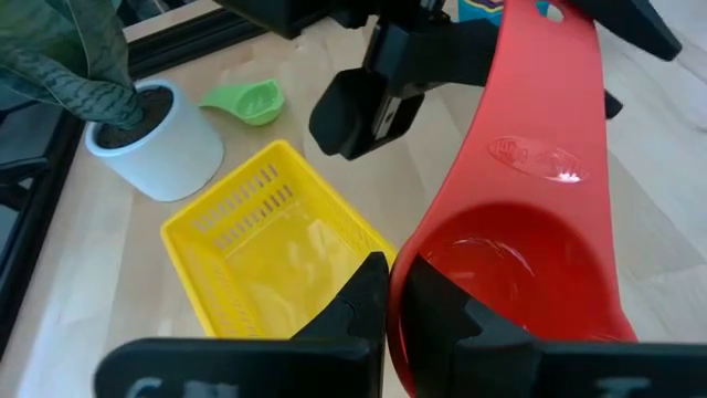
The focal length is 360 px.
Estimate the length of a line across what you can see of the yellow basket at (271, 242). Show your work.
Physical span: about 11.3 cm
Edge pixels: (192, 305), (340, 197)
Apparent span = sqrt((340 - 192)^2 + (305 - 197)^2) = 183 px
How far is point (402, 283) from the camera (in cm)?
8.8
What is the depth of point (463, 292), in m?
0.077
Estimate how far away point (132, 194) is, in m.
0.376
